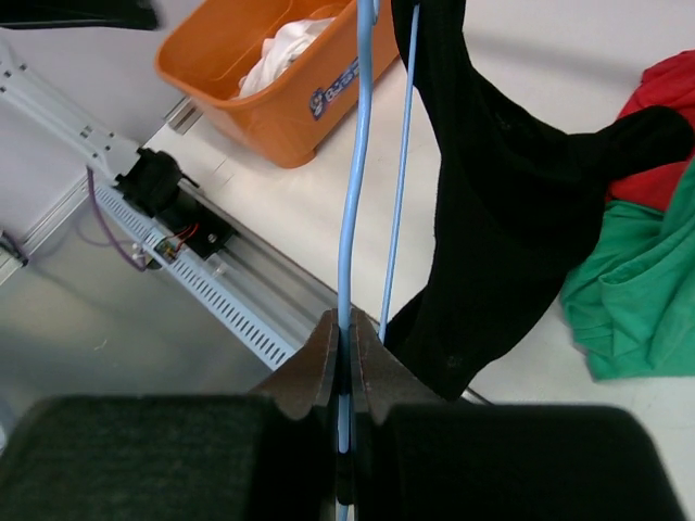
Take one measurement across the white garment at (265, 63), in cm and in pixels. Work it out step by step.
Real span ≈ 16.0 cm
Edge pixels: (240, 89), (310, 19)
Span in the image = √((310 − 240)² + (89 − 19)²) = 99 px
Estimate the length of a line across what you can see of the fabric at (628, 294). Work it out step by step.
Real span ≈ 18.0 cm
Edge pixels: (628, 203), (628, 376)
Span in the image = 376 − 203 = 173 px
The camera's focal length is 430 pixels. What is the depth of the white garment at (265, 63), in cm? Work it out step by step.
Distance from the camera = focal length × real span ÷ span in the image = 430 × 16.0 ÷ 99 = 69.5 cm
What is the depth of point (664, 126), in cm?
44.6
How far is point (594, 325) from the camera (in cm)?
41.8
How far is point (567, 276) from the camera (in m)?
0.464
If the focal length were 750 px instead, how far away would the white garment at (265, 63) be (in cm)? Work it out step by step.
Distance from the camera = focal length × real span ÷ span in the image = 750 × 16.0 ÷ 99 = 121.2 cm
